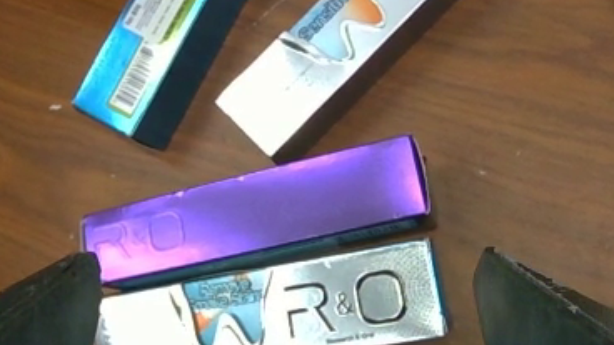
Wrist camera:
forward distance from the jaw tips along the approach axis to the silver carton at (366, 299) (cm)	8.0
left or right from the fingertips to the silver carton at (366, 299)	right
